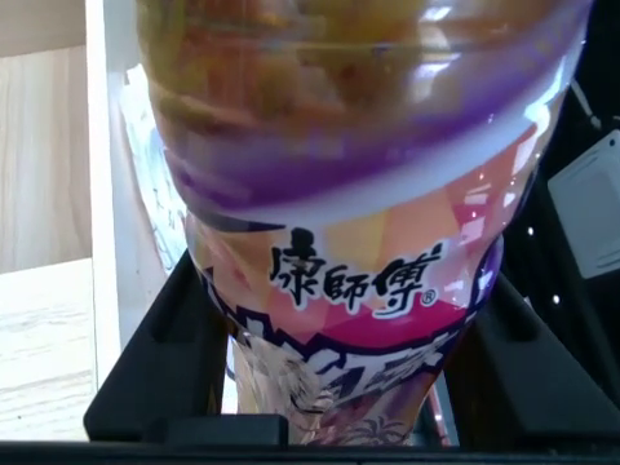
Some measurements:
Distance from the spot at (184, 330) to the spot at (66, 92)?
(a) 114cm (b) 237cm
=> (a)
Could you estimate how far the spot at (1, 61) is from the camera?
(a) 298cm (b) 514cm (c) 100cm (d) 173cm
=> (c)
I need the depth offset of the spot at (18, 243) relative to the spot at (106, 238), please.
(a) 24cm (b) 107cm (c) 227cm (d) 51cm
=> (d)
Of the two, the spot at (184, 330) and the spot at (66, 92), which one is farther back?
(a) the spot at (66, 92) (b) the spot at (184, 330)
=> (a)
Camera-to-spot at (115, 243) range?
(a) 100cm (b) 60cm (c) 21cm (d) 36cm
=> (d)
